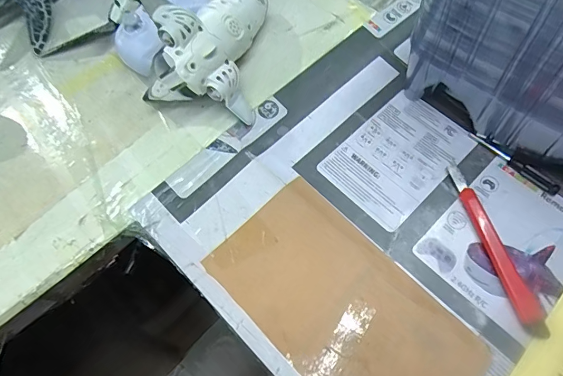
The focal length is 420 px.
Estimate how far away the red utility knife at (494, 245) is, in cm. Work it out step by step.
Opposite edges: (455, 165), (542, 337)
Real size parallel to the image plane ≈ 15.6 cm
Size in pixels = sqrt((542 - 455)^2 + (337 - 165)^2) = 193 px
Depth = focal length * real size / size in pixels = 420 * 15.6 / 193 = 33.9 cm
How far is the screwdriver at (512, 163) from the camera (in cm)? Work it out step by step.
Opposite edges: (470, 134), (558, 192)
Real size parallel to the image plane ≈ 9.4 cm
Size in pixels = sqrt((558 - 470)^2 + (192 - 134)^2) = 105 px
Depth = focal length * real size / size in pixels = 420 * 9.4 / 105 = 37.6 cm
